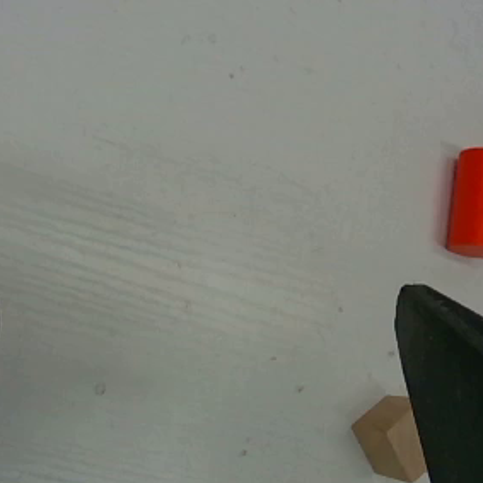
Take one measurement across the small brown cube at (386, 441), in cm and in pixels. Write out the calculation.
Actual size ≈ 3.3 cm
Opposite edges: (377, 402), (396, 478)
Size in the image = √((396 - 377)² + (478 - 402)²) = 78 px
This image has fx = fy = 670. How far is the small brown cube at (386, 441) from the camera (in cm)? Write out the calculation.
Depth = focal length × actual size / size in the image = 670 × 3.3 / 78 = 28.3 cm
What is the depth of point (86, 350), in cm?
24.6
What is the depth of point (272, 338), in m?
0.279
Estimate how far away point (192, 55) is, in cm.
28.5
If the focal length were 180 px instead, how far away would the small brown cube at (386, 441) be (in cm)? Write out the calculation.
Depth = focal length × actual size / size in the image = 180 × 3.3 / 78 = 7.6 cm
